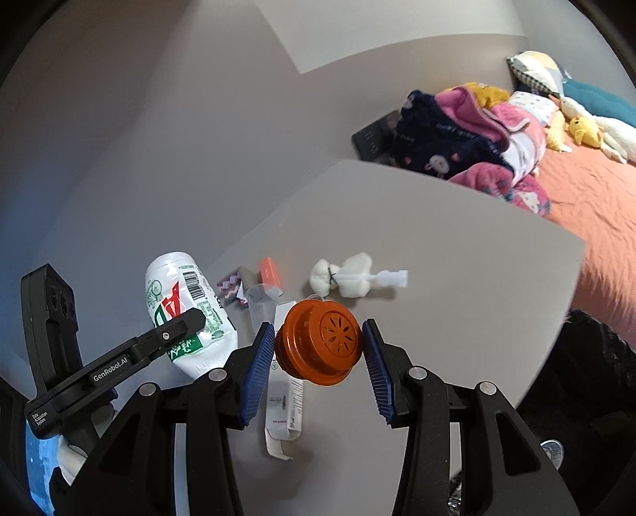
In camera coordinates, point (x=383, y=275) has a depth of 24.2cm.
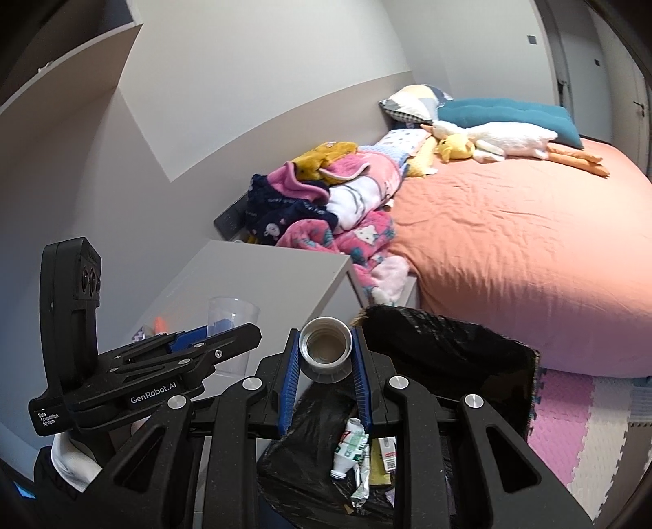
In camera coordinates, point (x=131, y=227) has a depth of 49.6cm.
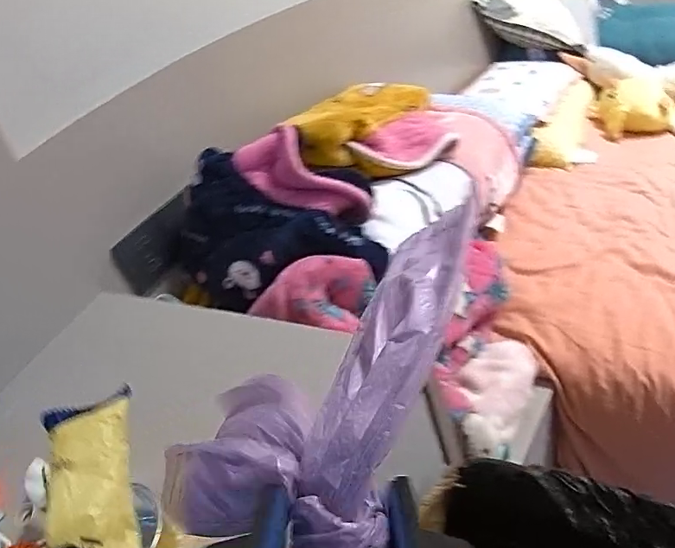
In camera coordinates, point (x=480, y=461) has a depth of 38.4cm.
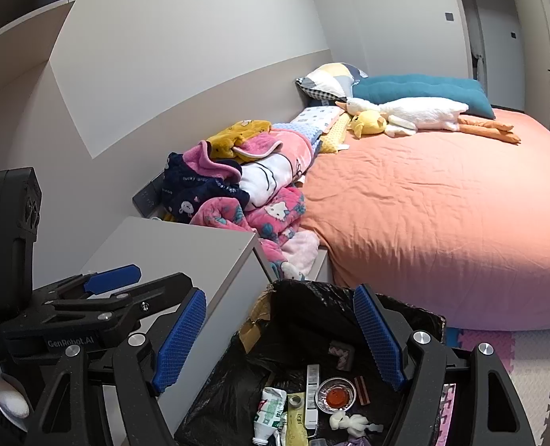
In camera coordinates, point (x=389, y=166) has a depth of 94.3cm.
